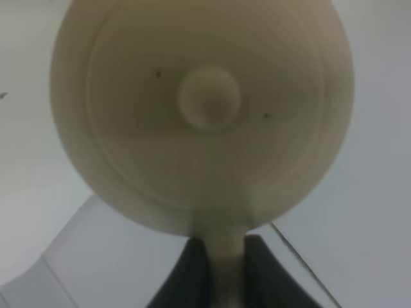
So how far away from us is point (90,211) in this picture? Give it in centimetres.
About 51.4 cm from the camera.
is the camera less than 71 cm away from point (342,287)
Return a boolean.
true
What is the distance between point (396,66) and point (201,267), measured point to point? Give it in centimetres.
My estimate is 28.6 cm.
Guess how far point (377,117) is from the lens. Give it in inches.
13.0 in.
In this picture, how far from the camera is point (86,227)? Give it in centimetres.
Close to 52.3 cm.
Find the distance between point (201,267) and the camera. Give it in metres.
It's roughly 0.096 m from the lens.
